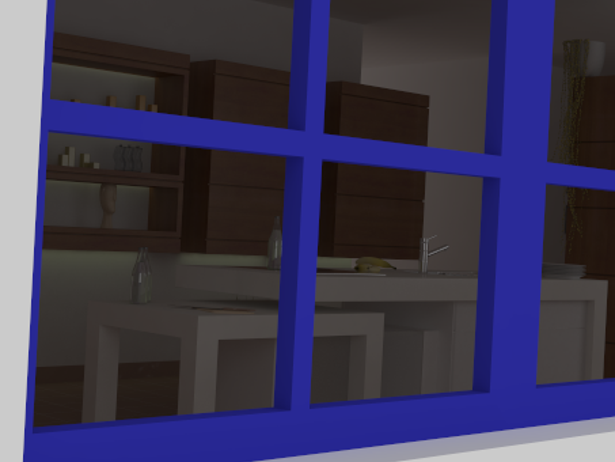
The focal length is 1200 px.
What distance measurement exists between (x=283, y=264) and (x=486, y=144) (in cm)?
42

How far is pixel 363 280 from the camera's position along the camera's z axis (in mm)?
4975

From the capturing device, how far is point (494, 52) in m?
1.73

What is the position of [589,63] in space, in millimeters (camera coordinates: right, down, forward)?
(1719, -1022, 7334)

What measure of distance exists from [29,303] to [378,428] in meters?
0.60

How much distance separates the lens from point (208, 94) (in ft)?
24.4

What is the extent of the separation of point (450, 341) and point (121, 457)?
4.28 m

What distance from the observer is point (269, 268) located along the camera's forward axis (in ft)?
17.0

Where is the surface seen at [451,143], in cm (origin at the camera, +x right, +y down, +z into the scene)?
(124, -75, 1036)

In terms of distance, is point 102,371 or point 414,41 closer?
point 102,371

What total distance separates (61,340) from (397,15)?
323 cm

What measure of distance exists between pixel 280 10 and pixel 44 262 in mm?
2477

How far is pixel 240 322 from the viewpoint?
4.58 meters

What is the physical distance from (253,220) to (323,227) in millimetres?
740

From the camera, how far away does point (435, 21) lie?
8505 mm

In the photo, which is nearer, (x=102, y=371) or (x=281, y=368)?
(x=281, y=368)

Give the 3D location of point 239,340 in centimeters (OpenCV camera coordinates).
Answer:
(-28, 45, 499)

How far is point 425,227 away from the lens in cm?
1054

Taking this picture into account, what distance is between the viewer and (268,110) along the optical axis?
7.70m

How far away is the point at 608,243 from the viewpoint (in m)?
7.21

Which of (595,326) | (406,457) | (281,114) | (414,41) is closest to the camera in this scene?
(406,457)

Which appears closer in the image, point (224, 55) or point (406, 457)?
point (406, 457)

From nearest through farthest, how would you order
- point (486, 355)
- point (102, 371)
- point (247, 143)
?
1. point (247, 143)
2. point (486, 355)
3. point (102, 371)
